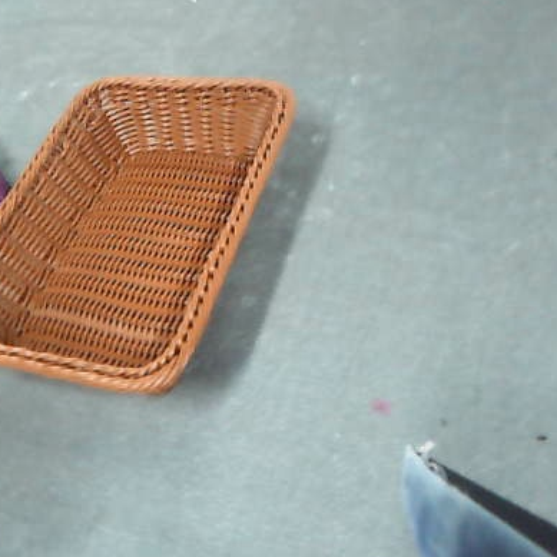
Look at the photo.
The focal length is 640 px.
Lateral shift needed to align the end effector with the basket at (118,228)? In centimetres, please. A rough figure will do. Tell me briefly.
6 cm to the left or so.
